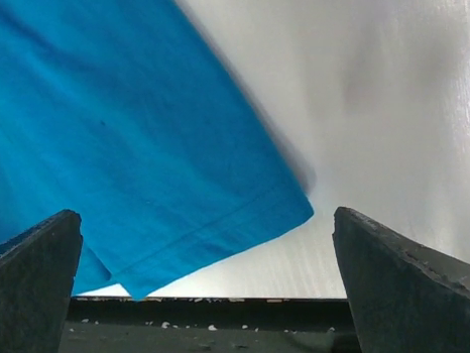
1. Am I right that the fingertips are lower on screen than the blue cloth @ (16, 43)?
yes
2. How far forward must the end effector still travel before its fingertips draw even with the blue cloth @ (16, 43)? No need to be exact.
10 cm
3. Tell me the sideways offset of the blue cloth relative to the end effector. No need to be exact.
9 cm left
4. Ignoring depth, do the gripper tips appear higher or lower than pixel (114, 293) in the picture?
higher
